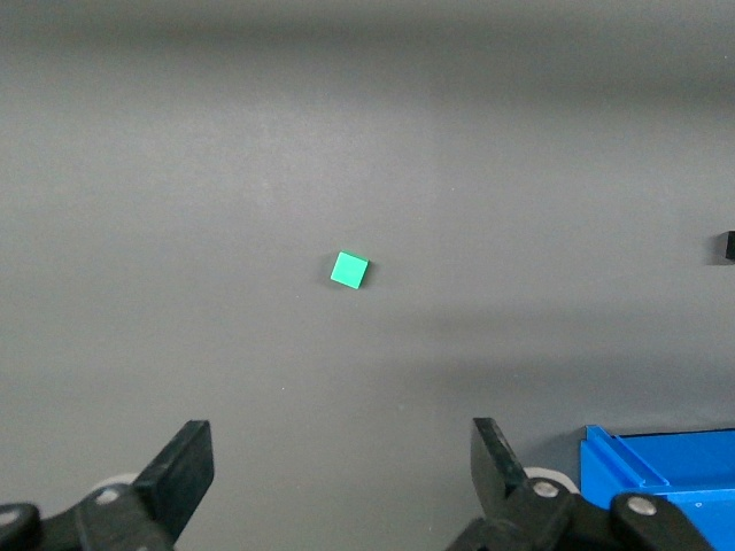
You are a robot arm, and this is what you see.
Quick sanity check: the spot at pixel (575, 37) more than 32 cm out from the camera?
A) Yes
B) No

A

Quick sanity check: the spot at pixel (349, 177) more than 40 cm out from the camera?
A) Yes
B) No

A

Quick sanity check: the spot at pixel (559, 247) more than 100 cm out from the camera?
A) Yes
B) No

B

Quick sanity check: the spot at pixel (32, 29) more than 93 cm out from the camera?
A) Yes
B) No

B

